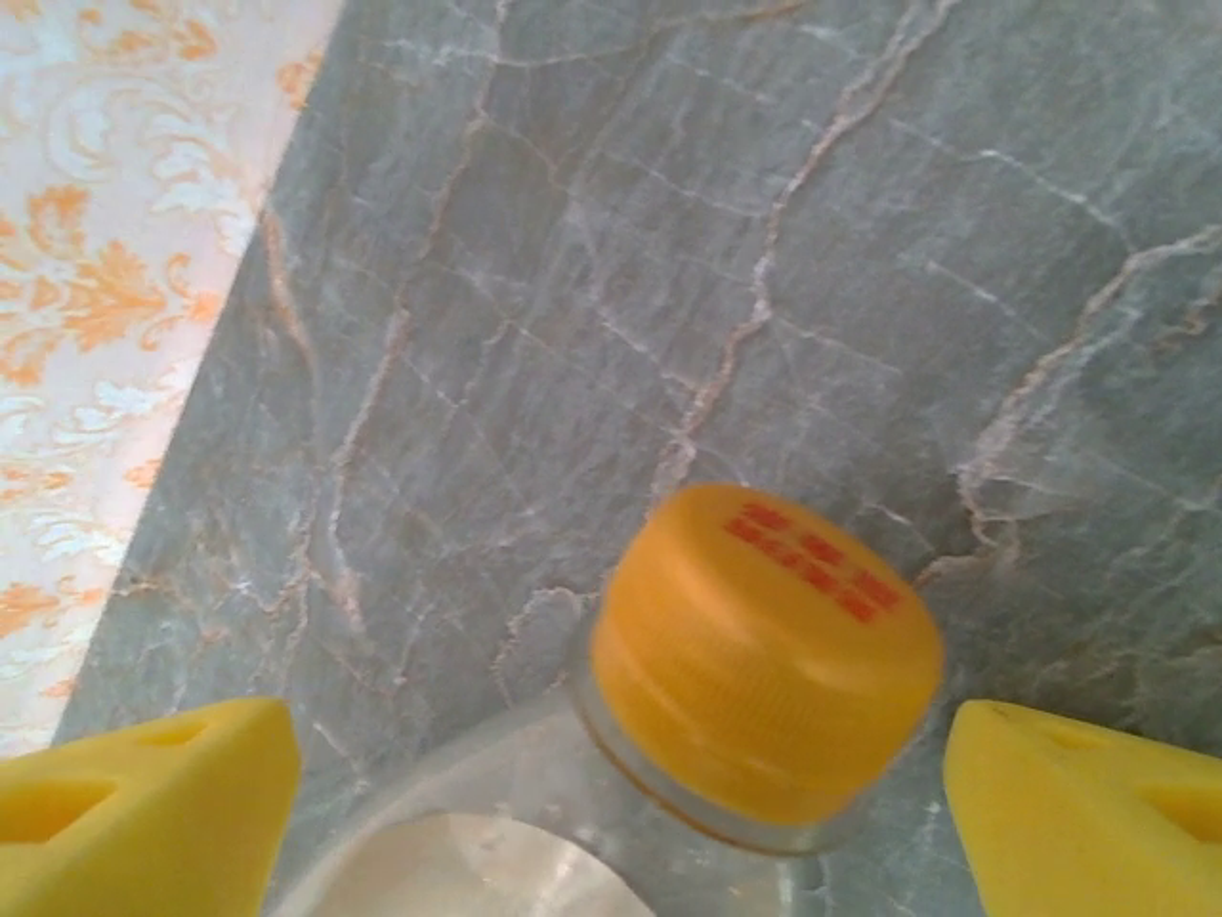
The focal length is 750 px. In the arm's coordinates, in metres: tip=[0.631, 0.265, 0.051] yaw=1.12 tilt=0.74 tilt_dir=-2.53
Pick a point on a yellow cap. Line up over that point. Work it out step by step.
Yellow cap: pixel (766, 660)
Spot straight below the gripper: (728, 667)
Gap right in the picture ≈ 0.023 m
Gap up in the picture ≈ 0.018 m
Picture right, in the arm's axes = (cos(yaw), sin(yaw)) = (cos(1.12), sin(1.12)) = (0.436, 0.900)
Picture up, in the arm's axes = (-sin(yaw), cos(yaw)) = (-0.900, 0.436)
Move = gap right × picture right + gap up × picture up = 0.023 × (0.436, 0.900) + 0.018 × (-0.900, 0.436) = (-0.006, 0.029) m
Goal = tip + move = (0.631, 0.265) + (-0.006, 0.029) = (0.625, 0.294) m
Length of the move = √((-0.006)² + 0.029²) = 0.030 m
Lined up before moving (within 0.02 m)? 0.030 ≥ 0.02, so no
